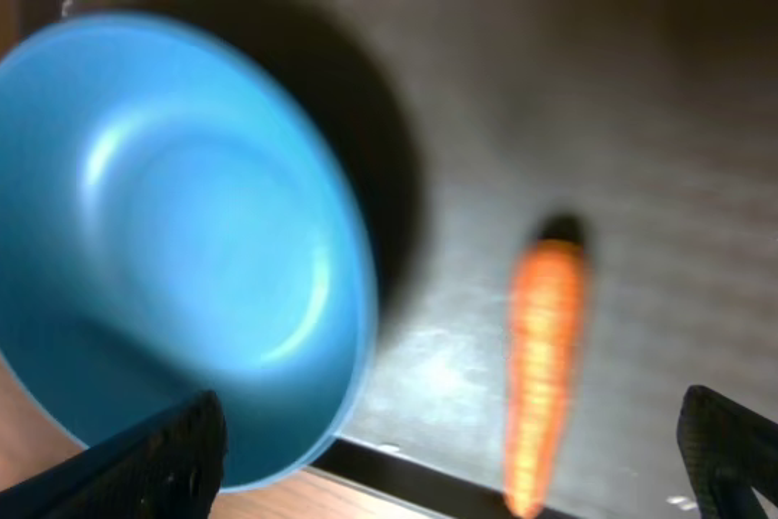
What's the distance from the claw tips to the carrot near (549, 287) (mm)? Roughly is fine.

98 mm.

Is the tool tip left of the bowl near (180, 271)? Answer yes or no.

No.

Tell me whether the jaws would still fall short of the bowl near (180, 271) once pushed 90 mm along their axis. Answer yes or no.

Yes.

